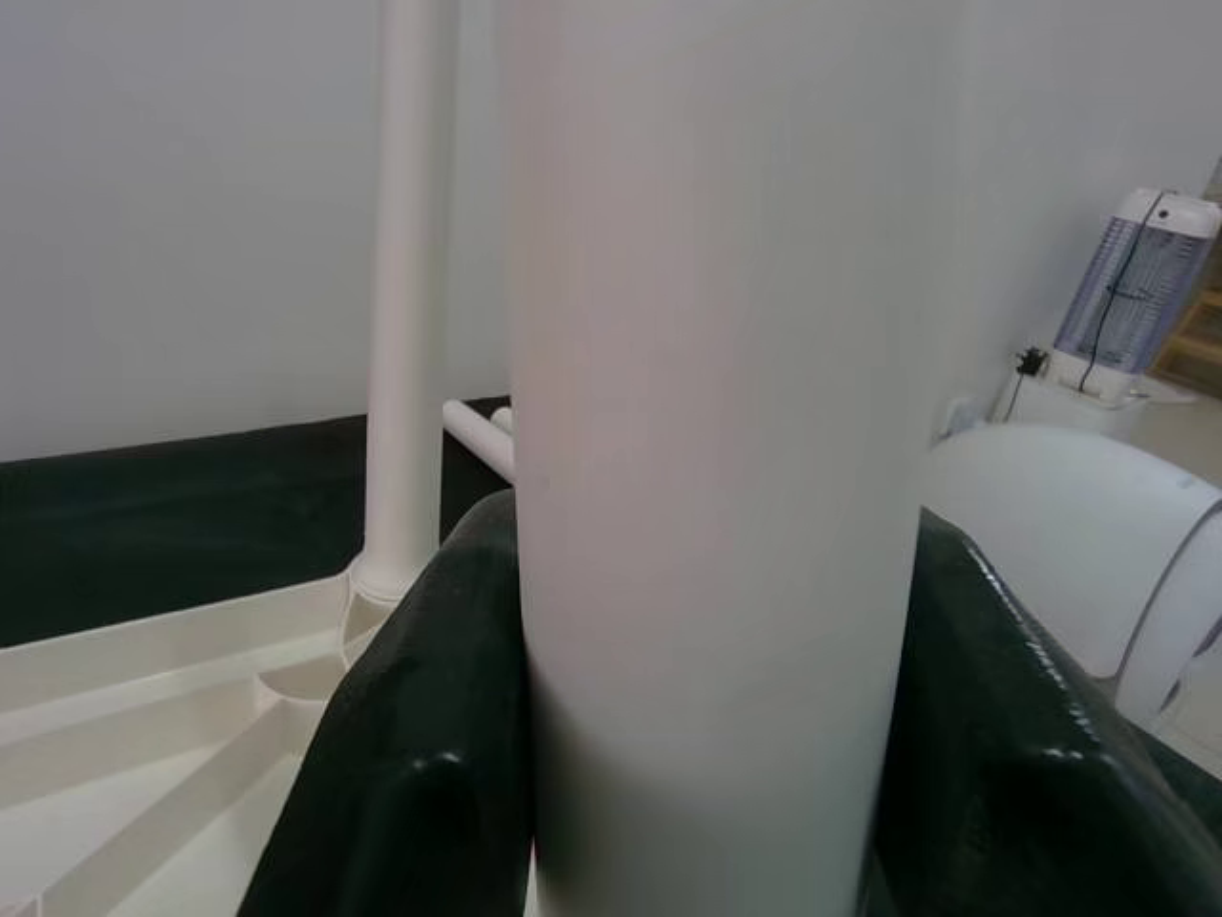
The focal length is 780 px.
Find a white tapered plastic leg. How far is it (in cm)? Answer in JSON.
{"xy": [732, 170], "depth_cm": 5.3}
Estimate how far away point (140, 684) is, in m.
0.33
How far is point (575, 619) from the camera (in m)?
0.06
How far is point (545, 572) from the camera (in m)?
0.06
